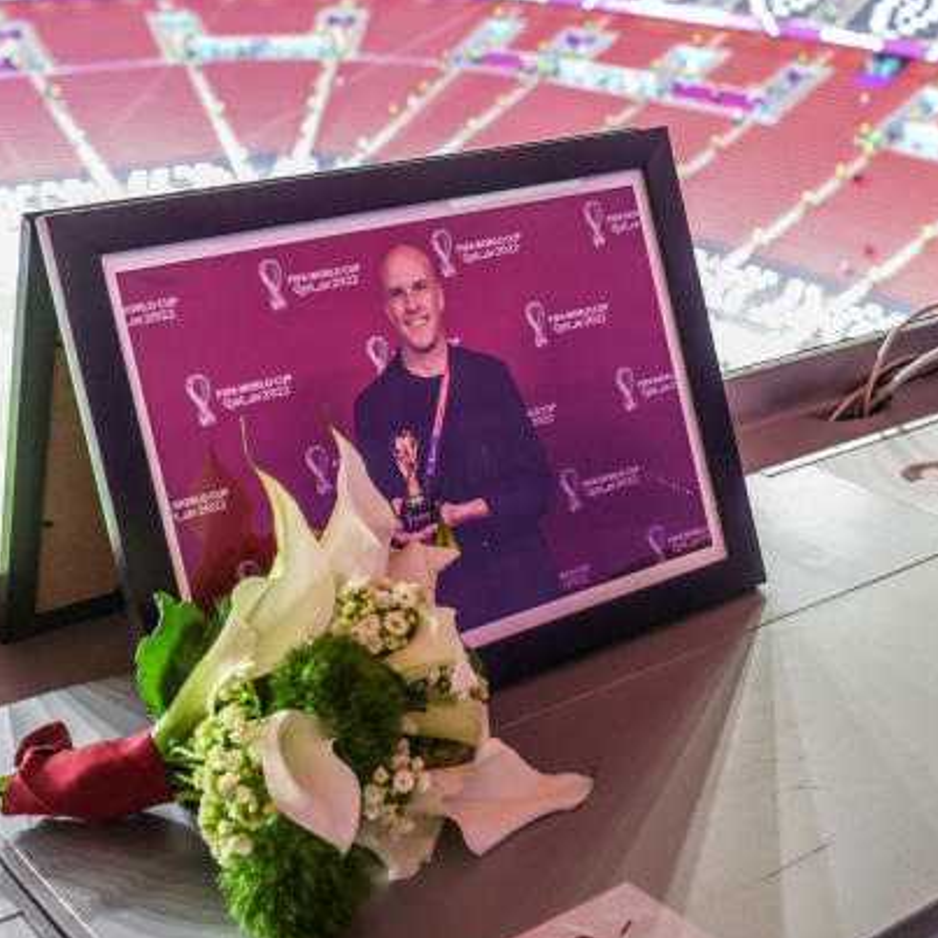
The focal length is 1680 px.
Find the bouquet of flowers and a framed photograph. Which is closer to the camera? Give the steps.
Bouquet of flowers: pixel (308, 725), depth: about 93.7 cm
Framed photograph: pixel (422, 375), depth: about 119.7 cm
Depths: 93.7 < 119.7
Closer to the camera: bouquet of flowers
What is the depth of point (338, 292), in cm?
117.1
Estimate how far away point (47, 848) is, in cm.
102.3
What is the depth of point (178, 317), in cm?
111.0
